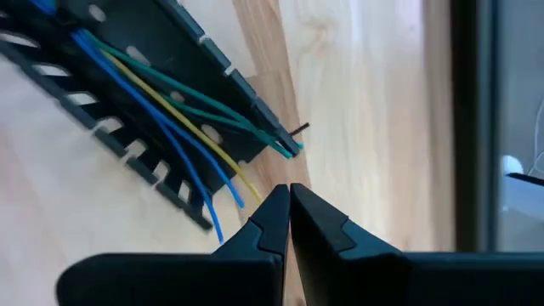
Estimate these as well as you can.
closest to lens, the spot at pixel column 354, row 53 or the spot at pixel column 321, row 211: The spot at pixel column 321, row 211
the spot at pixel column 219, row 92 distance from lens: 139 millimetres
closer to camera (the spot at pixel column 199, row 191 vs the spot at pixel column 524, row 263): The spot at pixel column 524, row 263
